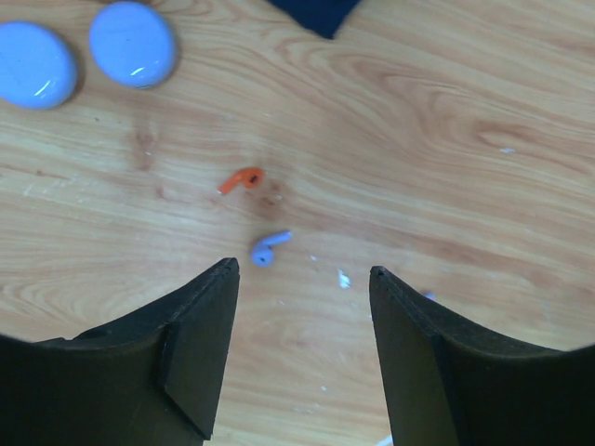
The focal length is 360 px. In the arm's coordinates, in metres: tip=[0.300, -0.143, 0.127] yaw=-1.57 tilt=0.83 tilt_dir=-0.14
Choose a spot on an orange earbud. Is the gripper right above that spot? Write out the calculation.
Orange earbud: at (251, 176)
Where the gripper would land: (280, 243)
Gap right in the picture ~ -0.021 m
Gap up in the picture ~ 0.047 m
Picture right, in the arm's axes = (cos(yaw), sin(yaw)) = (cos(-1.57), sin(-1.57)) = (0.001, -1.000)
Picture up, in the arm's axes = (-sin(yaw), cos(yaw)) = (1.000, 0.001)
Move = gap right * picture right + gap up * picture up = -0.021 * (0.001, -1.000) + 0.047 * (1.000, 0.001) = (0.047, 0.021) m
Target = tip + move = (0.300, -0.143) + (0.047, 0.021) = (0.347, -0.122) m
Length of the move = sqrt(0.047**2 + 0.021**2) = 0.051 m
Lined up (within 0.02 m)? 0.051 >= 0.02, so no
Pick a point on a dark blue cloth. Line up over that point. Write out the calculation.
Dark blue cloth: at (321, 16)
Where the gripper would land: (280, 243)
Gap right in the picture ~ 0.022 m
Gap up in the picture ~ 0.148 m
Picture right, in the arm's axes = (cos(yaw), sin(yaw)) = (cos(-1.57), sin(-1.57)) = (0.001, -1.000)
Picture up, in the arm's axes = (-sin(yaw), cos(yaw)) = (1.000, 0.001)
Move = gap right * picture right + gap up * picture up = 0.022 * (0.001, -1.000) + 0.148 * (1.000, 0.001) = (0.148, -0.022) m
Target = tip + move = (0.300, -0.143) + (0.148, -0.022) = (0.448, -0.165) m
Length of the move = sqrt(0.148**2 + (-0.022)**2) = 0.150 m
Lined up before moving (within 0.02 m)? 0.150 >= 0.02, so no
